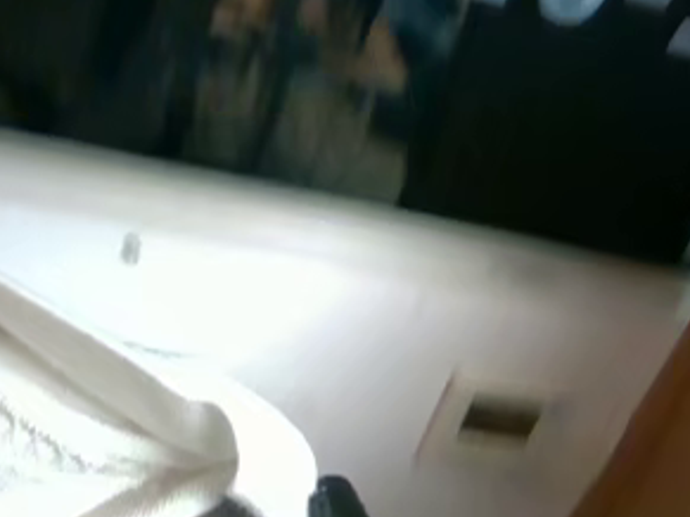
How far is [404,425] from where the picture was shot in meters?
0.83

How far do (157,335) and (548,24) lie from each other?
452 mm

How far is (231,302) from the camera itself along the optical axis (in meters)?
0.72

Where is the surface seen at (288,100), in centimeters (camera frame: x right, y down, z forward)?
(-5.1, -13.9, 67.1)

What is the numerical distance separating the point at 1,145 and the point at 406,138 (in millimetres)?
355

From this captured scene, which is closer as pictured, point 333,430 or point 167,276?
point 167,276

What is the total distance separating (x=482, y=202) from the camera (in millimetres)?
753

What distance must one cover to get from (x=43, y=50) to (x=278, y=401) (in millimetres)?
407

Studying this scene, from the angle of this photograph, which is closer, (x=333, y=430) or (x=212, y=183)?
(x=212, y=183)

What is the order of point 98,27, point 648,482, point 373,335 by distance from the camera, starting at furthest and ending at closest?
point 648,482, point 373,335, point 98,27

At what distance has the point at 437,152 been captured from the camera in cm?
71.8

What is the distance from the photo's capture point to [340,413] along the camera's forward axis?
2.656 feet

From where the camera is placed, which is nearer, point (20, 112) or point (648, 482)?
point (20, 112)

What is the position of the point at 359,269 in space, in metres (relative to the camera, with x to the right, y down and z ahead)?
(0.012, 0.009, 0.722)

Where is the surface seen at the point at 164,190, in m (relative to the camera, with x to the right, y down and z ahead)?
(-0.157, -0.059, 0.657)

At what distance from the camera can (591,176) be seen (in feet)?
2.48

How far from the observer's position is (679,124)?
2.425 ft

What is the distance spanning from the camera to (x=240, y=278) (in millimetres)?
707

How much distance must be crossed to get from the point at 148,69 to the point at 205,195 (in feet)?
0.39

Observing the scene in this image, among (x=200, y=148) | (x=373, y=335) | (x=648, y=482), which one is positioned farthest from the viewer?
(x=648, y=482)

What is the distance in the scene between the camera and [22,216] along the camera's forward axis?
0.64m

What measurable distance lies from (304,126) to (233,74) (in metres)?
0.08

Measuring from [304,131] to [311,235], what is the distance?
0.09 metres
